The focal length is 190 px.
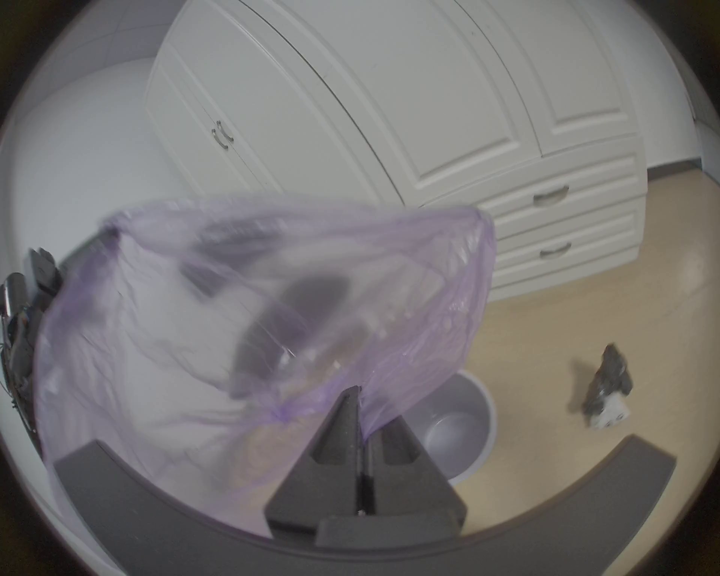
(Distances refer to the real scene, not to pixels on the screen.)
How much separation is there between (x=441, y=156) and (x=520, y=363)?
23.84 inches

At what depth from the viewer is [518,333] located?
50.2cm

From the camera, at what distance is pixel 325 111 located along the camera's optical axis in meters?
0.404

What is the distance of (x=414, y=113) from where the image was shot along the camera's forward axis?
0.357 metres

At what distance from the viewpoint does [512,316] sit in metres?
0.559

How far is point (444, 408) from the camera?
0.432 meters

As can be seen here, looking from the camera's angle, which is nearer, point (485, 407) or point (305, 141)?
point (485, 407)

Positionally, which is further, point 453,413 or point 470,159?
point 453,413

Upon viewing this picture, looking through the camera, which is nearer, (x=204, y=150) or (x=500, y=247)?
(x=500, y=247)

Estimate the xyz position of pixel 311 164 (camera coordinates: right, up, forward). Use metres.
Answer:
(-0.147, 0.377, 0.521)

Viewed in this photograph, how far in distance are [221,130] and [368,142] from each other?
559 mm

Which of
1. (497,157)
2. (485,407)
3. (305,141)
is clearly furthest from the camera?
(305,141)

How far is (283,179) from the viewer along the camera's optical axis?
57.9 cm

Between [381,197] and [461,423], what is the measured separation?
0.665 meters

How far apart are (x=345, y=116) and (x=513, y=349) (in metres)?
0.814

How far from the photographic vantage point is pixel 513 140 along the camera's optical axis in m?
0.314

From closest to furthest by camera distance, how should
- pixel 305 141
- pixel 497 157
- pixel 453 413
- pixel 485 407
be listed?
pixel 485 407
pixel 497 157
pixel 453 413
pixel 305 141

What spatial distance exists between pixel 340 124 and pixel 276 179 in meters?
0.292

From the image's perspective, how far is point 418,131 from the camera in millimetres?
386

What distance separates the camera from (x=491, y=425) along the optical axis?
0.727ft

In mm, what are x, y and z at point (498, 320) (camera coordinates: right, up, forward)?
(483, -112, 586)

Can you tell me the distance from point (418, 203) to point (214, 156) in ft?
2.635

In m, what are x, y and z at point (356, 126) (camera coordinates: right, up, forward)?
(-0.009, 0.425, 0.419)
